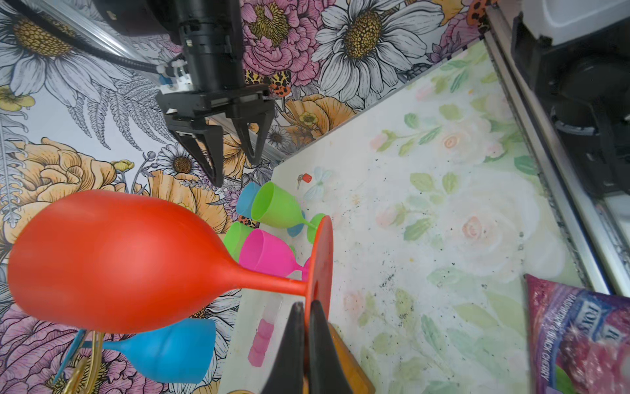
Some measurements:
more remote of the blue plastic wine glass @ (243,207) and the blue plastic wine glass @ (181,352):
The blue plastic wine glass @ (243,207)
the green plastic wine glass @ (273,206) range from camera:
43 centimetres
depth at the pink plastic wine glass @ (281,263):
41 centimetres
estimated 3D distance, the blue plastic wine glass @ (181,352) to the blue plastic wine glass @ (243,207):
30 centimetres
